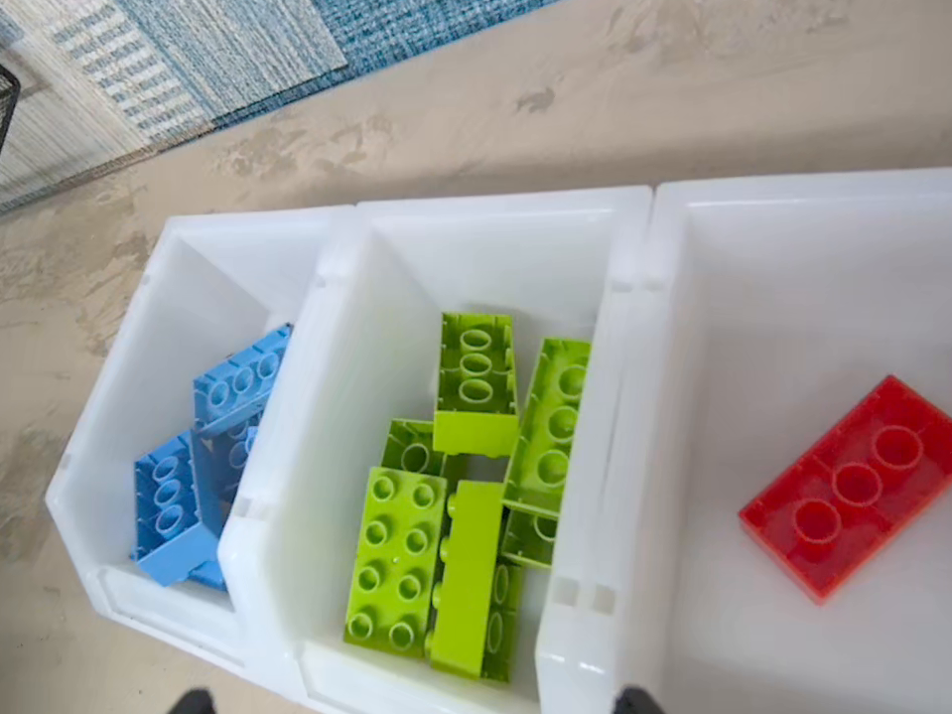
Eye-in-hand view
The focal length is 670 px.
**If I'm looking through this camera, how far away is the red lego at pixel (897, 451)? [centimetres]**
21 centimetres

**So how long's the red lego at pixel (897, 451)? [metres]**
0.06 metres

